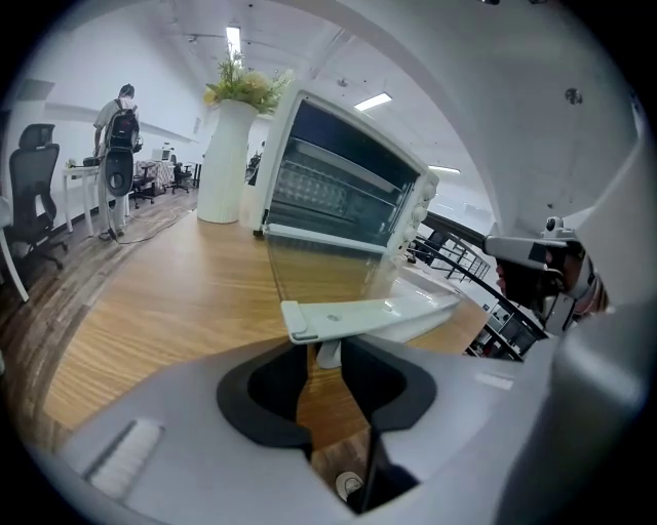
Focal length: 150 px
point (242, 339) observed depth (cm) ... 10
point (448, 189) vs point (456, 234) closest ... point (456, 234)
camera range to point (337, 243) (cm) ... 33
